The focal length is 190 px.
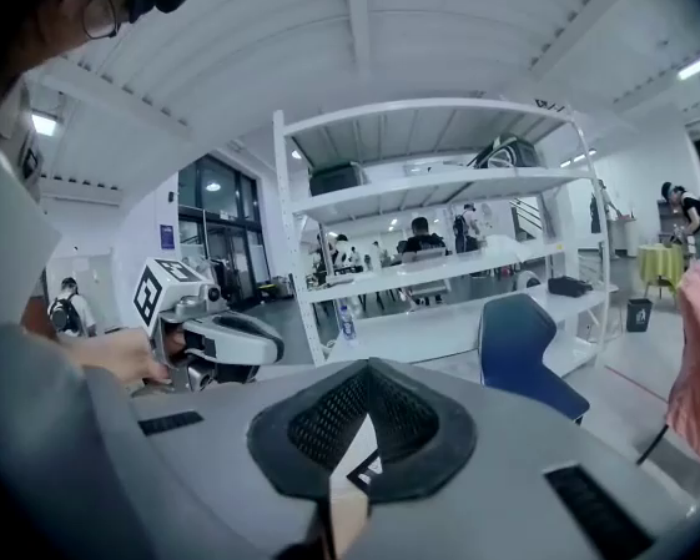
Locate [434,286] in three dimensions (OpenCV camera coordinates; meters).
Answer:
(0.943, 0.077, 1.974)

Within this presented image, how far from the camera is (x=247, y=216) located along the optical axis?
20.051 feet

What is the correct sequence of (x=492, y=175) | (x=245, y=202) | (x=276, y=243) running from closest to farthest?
(x=492, y=175) < (x=245, y=202) < (x=276, y=243)

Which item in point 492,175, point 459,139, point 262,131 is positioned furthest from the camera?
point 262,131

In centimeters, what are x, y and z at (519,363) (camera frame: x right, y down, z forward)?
(84.8, 44.5, 70.2)

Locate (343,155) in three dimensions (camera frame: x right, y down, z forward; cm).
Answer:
(-5.8, -87.1, 116.7)

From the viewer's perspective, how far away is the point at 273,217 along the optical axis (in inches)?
284.36

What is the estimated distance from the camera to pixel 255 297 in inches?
234.38

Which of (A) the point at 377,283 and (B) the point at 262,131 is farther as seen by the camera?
(B) the point at 262,131

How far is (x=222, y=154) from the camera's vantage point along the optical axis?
168.16 inches

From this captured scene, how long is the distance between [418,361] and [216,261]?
4815 mm

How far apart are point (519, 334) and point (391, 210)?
1172 mm

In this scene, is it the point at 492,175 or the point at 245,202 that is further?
the point at 245,202

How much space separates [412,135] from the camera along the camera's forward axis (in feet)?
3.236

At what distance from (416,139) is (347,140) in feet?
1.583

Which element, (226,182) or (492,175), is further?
(226,182)

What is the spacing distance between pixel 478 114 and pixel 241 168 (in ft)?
23.408

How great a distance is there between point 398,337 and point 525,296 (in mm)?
754

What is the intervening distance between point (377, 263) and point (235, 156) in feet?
20.327

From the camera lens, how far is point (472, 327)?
0.971 m

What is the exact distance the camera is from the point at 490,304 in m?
0.789

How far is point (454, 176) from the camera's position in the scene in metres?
0.722

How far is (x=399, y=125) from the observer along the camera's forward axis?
870mm
